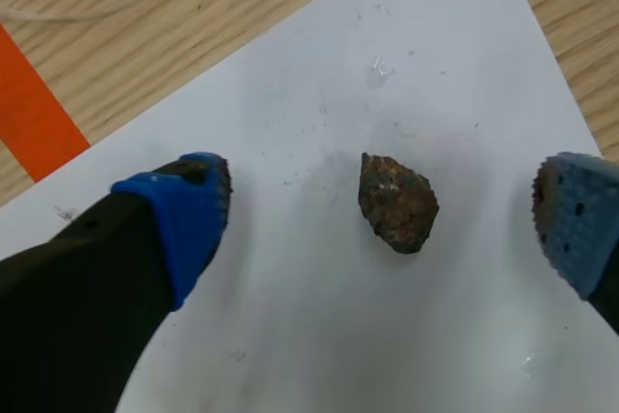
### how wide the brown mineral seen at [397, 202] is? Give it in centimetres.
I'd estimate 2.1 centimetres.

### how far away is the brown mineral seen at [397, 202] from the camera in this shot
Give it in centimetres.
11.4 centimetres or so.

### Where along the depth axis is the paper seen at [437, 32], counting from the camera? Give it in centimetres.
About 12.3 centimetres.

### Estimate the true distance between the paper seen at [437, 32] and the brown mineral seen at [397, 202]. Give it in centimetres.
About 4.5 centimetres, straight-line.

